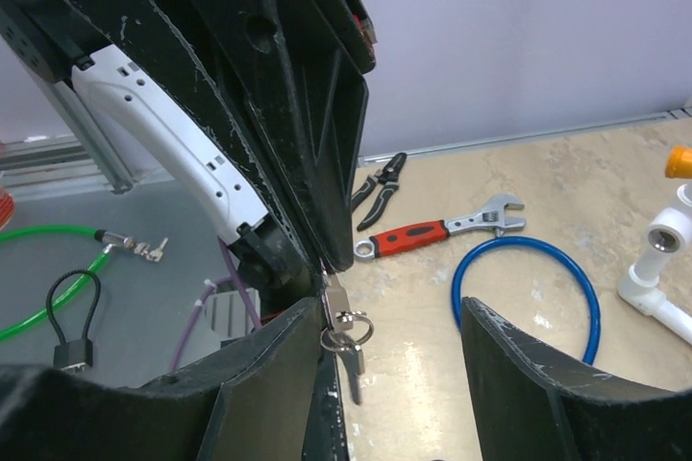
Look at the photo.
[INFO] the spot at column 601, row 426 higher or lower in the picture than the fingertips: Lower.
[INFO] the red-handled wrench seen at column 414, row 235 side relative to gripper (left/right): Right.
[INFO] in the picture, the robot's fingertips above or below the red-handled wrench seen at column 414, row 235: Below.
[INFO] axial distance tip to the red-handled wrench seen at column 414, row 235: 12.2in.
